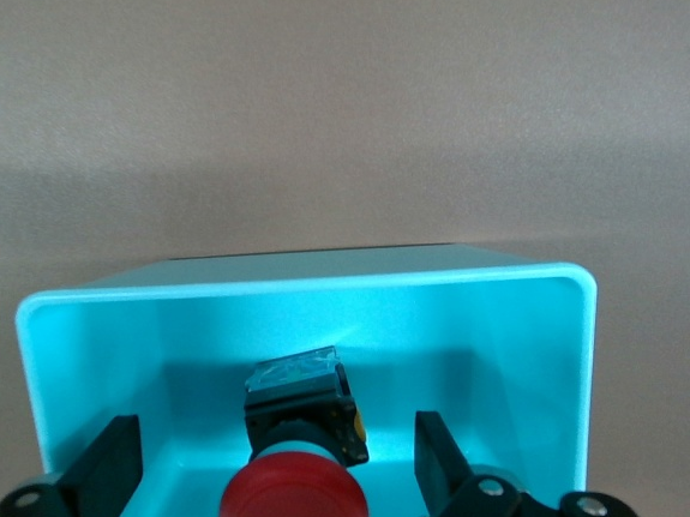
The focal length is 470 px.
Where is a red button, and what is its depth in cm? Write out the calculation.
Position in the image: (295, 502)
Edge pixels: (225, 490), (363, 490)
Apparent span = 363 - 225 = 138 px
Real span ≈ 3.6 cm
Distance from the camera = focal length * real span / apparent span = 470 * 3.6 / 138 = 12.3 cm
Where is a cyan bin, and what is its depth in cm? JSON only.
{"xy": [546, 353], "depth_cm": 13.3}
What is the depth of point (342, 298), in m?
0.189
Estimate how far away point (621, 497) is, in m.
0.205
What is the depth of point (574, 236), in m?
0.183
